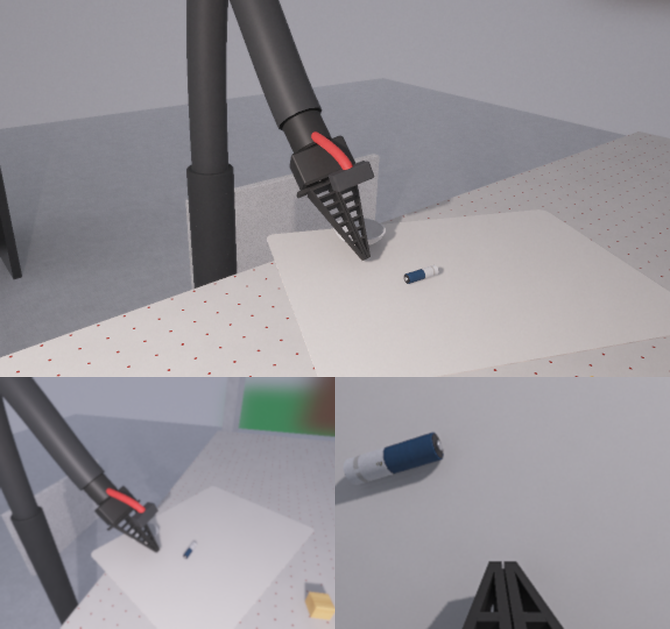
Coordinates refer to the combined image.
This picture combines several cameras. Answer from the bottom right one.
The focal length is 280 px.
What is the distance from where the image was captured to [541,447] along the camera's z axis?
0.434ft

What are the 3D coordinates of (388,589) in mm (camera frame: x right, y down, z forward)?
(-54, 40, 131)

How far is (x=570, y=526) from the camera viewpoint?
0.399 feet

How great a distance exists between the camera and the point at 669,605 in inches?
4.29

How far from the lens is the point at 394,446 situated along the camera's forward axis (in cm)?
13.3

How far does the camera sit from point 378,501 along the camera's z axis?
14.4 cm

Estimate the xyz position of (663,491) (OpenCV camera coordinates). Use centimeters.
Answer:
(6.2, -0.5, 11.8)

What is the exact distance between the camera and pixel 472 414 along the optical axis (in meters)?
0.14

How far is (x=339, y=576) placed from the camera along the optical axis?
0.454ft

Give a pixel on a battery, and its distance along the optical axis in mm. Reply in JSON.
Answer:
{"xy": [394, 458], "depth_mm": 132}

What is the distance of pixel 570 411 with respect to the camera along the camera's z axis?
13.3cm
